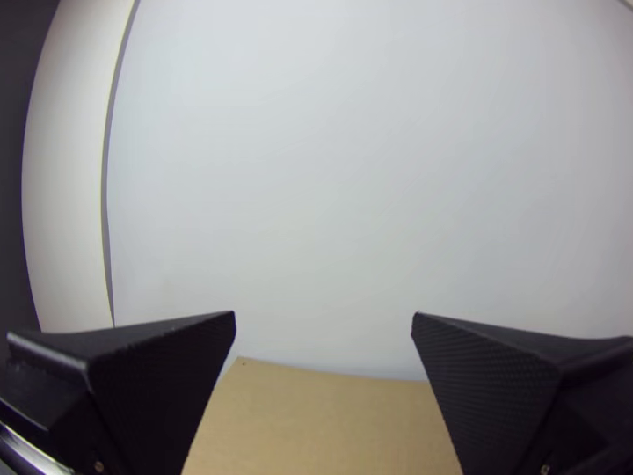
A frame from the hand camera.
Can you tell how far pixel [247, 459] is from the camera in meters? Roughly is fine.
0.36
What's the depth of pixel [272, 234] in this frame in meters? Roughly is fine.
0.60
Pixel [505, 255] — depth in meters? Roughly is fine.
0.54
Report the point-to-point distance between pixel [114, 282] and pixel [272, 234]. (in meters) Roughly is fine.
0.48
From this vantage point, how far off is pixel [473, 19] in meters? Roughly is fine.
0.47
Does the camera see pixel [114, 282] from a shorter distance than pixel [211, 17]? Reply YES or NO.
NO
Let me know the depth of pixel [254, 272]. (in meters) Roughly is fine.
0.62
